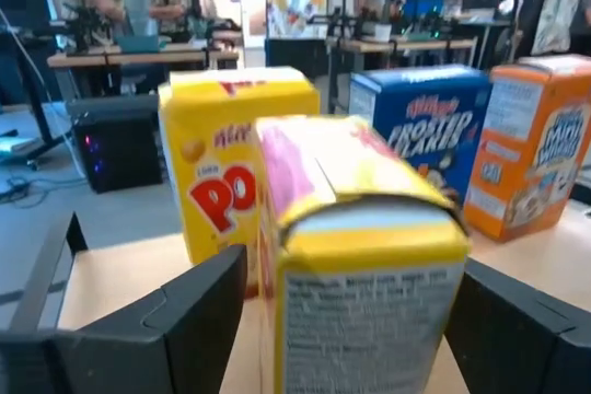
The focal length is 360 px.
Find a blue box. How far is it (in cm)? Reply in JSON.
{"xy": [421, 104], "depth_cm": 19.4}
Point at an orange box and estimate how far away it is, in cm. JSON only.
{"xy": [551, 92], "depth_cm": 21.3}
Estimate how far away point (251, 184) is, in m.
0.181
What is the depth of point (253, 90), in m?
0.164
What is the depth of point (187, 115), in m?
0.154
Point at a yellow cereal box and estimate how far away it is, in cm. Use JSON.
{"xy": [215, 102], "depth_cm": 15.7}
